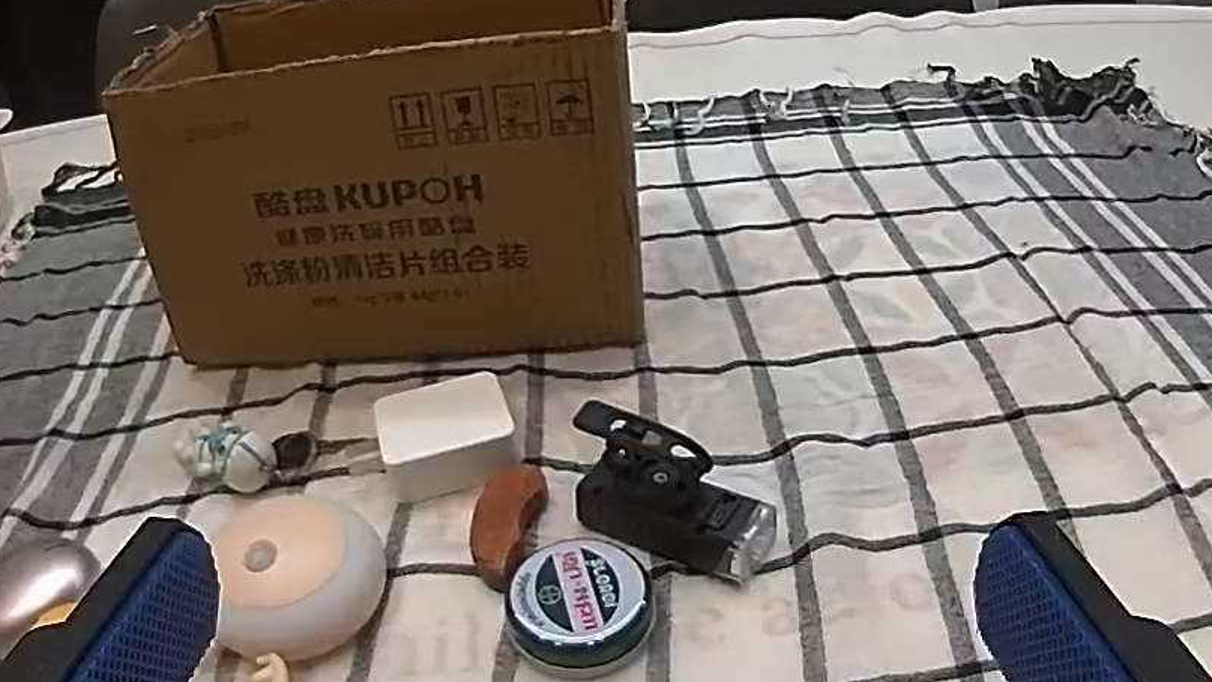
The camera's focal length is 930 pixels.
<question>Should someone behind the camera, looking the same way, grab the round pale night light seen at <299, 571> with their right or left hand if they want to reach across their body?</question>
<answer>right</answer>
<question>In image coordinates where y increases downward, which object has the bigger y value: the round pale night light seen at <299, 571> or the white charger seen at <442, 431>?</question>
<answer>the round pale night light</answer>
<question>After spinning the image half a turn, is the silver oval case seen at <33, 594> on the right-hand side?</question>
<answer>yes</answer>
